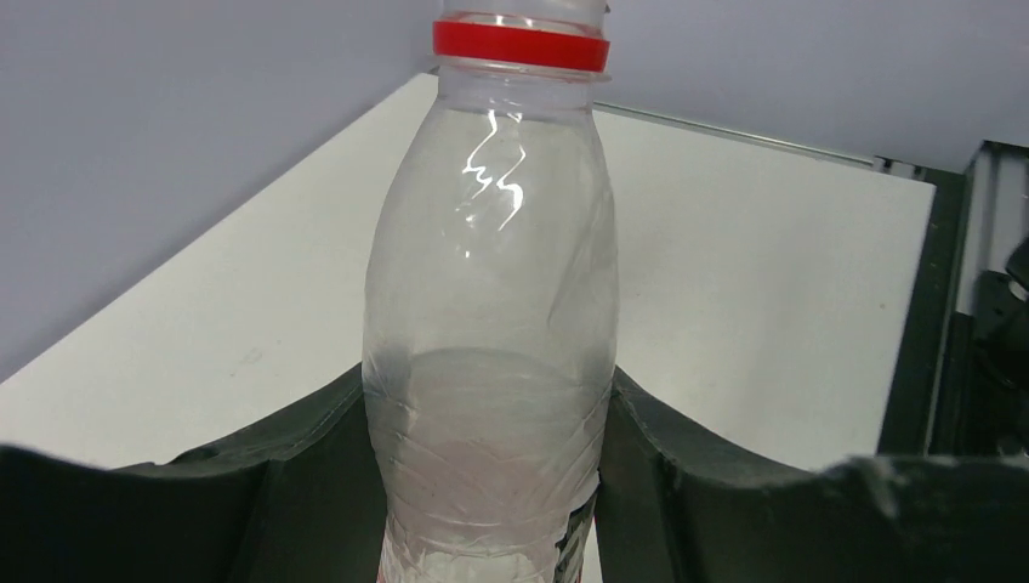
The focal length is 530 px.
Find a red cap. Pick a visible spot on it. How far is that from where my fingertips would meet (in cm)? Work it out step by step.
Where the fingertips would meet: at (493, 357), depth ≈ 14.9 cm
Red cap: at (462, 39), depth ≈ 8.1 cm
Forward = object depth − fingertip depth = 8.1 − 14.9 = -6.8 cm
Right of the fingertips ≈ -0.2 cm
Down from the fingertips ≈ -5.7 cm
Distance = √(forward² + right² + down²) = √((-6.8)² + (-0.2)² + (-5.7)²) = 8.9 cm
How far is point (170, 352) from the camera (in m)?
0.51
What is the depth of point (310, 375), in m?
0.47
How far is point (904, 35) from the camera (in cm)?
53.3
